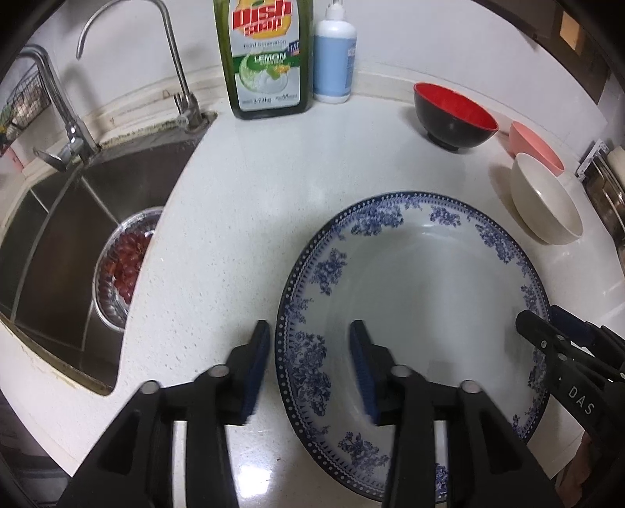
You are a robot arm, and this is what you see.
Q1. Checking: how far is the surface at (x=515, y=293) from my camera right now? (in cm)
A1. 13.9 cm

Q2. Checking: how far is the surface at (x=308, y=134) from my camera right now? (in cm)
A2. 24.7 cm

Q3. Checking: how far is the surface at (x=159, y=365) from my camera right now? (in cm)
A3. 13.0 cm

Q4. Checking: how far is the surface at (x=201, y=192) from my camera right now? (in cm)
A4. 20.4 cm

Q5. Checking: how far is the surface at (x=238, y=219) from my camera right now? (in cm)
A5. 18.7 cm

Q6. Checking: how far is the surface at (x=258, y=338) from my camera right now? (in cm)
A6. 9.8 cm

